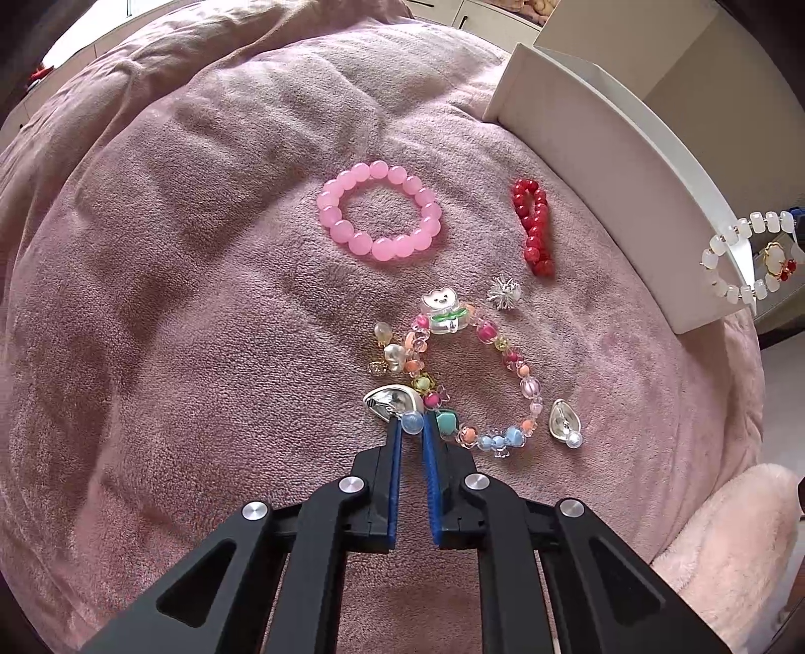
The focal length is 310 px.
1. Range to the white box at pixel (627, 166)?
roughly 16.6cm
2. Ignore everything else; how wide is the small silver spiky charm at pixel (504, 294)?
roughly 1.7cm
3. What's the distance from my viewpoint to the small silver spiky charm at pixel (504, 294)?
roughly 16.5cm
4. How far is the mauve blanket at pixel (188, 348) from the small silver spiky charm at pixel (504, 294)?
roughly 16.1cm
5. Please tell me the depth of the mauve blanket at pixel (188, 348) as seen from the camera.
roughly 10.9cm
